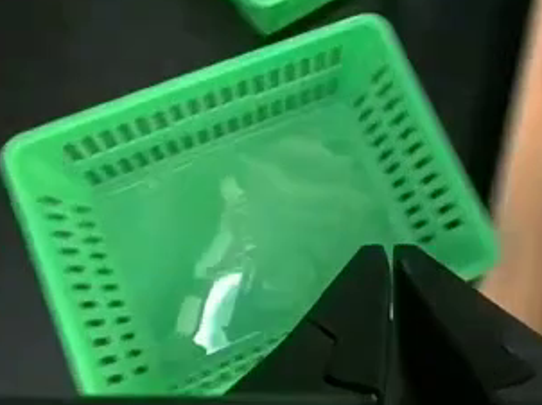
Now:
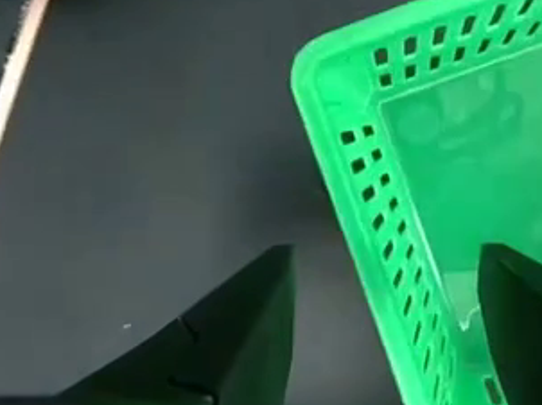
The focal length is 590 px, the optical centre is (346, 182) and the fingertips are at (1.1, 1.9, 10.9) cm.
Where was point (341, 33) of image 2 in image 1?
[39, 135]
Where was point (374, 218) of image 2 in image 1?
[72, 265]
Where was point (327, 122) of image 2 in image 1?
[31, 195]
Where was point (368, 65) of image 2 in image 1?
[66, 159]
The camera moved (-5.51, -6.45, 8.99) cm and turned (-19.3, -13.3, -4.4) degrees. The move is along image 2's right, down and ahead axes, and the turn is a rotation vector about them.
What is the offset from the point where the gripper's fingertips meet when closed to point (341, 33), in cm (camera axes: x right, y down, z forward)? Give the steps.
Same point in image 1: (39, 135)
Lens distortion: small
With the camera's turn undone = (39, 135) rotated by (19.3, 13.3, 4.4) degrees = (191, -84)
Parallax in x = 191 - 341 = -150 px
Pixels from centre = 191 - 346 = -155 px
Depth = (focal length * move right - pixels from centre * move ahead) / parallax = (590 * (-5.51) - (-155) * 8.99) / (-150) = (-3250.9 - (-1393.45)) / (-150) = -1857.45 / (-150) = 12.4 cm
Right of the camera = (x - centre x) * depth / focal length = (341 - 346) * 12.4 / 590 = -0.1 cm
Down from the camera = (y - centre y) * depth / focal length = (33 - 182) * 12.4 / 590 = -3.1 cm
Offset = (right, down, depth) - fingertips = (-0.1, -3.1, 12.4) - (1.1, 1.9, 10.9) = (-1.2, -5.0, 1.5) cm
Would the fingertips close on that exact spot? no
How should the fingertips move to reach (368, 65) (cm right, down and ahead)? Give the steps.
Same point in image 1: (66, 159)
Lens distortion: small
With the camera's turn undone = (66, 159) rotated by (19.3, 13.3, 4.4) degrees = (216, -58)
Parallax in x = 216 - 368 = -152 px
Pixels from centre = 216 - 346 = -130 px
Depth = (focal length * move right - pixels from centre * move ahead) / parallax = (590 * (-5.51) - (-130) * 8.99) / (-152) = (-3250.9 - (-1168.7)) / (-152) = -2082.2 / (-152) = 13.7 cm
Right of the camera = (x - centre x) * depth / focal length = (368 - 346) * 13.7 / 590 = 0.5 cm
Down from the camera = (y - centre y) * depth / focal length = (65 - 182) * 13.7 / 590 = -2.7 cm
Offset = (right, down, depth) - fingertips = (0.5, -2.7, 13.7) - (1.1, 1.9, 10.9) = (-0.6, -4.6, 2.8) cm
Would the fingertips close on that exact spot? no
